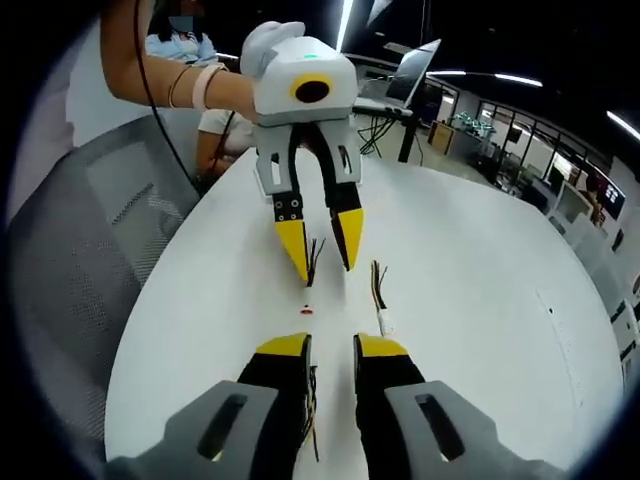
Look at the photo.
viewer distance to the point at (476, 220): 362 mm.
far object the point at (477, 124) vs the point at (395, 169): The point at (477, 124).
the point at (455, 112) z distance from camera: 3846 mm.
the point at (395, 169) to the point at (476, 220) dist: 235 mm.
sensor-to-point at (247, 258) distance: 219 mm.
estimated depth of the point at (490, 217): 388 mm.
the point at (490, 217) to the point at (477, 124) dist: 5020 mm.
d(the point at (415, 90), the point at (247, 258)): 538 mm.
